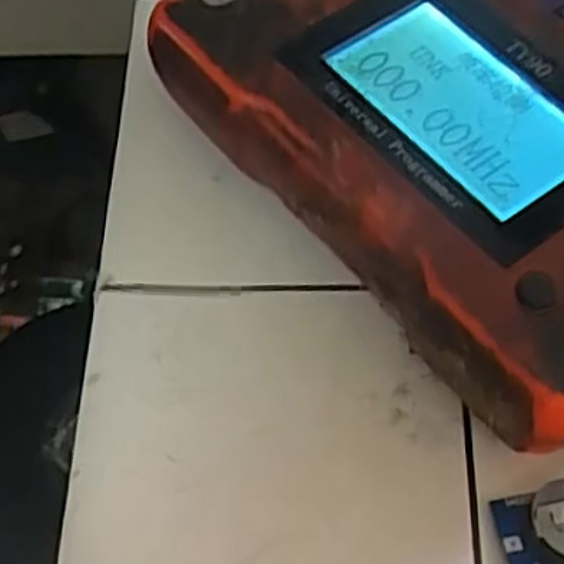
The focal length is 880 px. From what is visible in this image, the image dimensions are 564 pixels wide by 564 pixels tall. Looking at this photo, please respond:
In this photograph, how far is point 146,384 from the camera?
0.24 metres

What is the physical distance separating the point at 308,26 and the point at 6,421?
1.959 feet

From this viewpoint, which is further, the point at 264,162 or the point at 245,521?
the point at 264,162

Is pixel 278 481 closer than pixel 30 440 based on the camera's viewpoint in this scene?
Yes

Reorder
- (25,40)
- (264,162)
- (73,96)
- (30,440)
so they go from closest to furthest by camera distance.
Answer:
(264,162) → (25,40) → (30,440) → (73,96)

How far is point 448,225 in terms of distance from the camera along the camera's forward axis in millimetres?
220

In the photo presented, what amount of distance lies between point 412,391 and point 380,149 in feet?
0.21

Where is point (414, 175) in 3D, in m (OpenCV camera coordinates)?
(0.034, -0.027, 0.232)

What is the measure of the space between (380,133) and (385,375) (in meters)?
0.06

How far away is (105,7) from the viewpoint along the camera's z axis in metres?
0.62

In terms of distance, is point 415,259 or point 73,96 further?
point 73,96

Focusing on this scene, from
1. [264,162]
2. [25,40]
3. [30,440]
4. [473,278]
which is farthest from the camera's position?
[30,440]

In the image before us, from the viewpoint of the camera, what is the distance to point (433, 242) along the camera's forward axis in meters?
0.22

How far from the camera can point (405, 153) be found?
234 millimetres

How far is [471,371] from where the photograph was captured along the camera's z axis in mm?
210

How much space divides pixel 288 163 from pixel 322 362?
0.05 metres

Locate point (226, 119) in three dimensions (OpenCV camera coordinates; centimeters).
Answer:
(-1.5, -4.5, 26.1)

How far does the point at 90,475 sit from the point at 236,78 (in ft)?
0.37

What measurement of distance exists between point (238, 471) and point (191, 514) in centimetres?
1.6

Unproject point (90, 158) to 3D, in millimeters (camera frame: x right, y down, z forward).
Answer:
(-199, -127, 962)

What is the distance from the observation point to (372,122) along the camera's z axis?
24.1 cm

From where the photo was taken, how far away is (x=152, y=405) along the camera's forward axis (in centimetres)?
23.6

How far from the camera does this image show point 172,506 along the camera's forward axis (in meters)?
0.22
